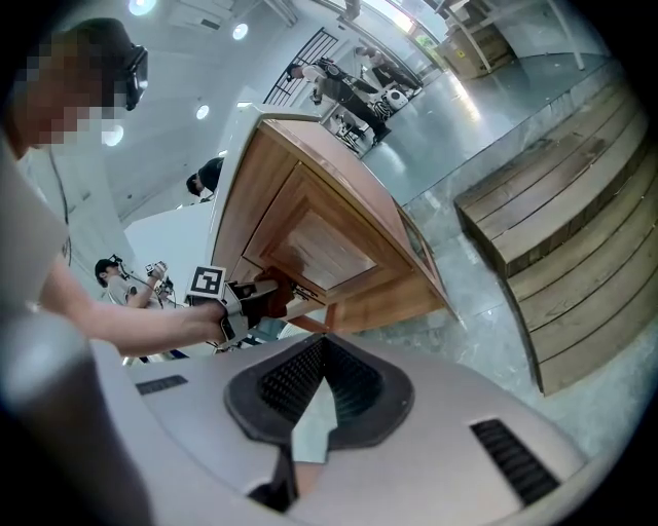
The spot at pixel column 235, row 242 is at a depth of 31.1 centimeters.
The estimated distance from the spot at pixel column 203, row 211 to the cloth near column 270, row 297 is 514.3 centimeters.
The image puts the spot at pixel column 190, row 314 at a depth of 20.8 centimeters.
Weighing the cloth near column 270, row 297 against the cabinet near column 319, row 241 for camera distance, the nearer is the cabinet.
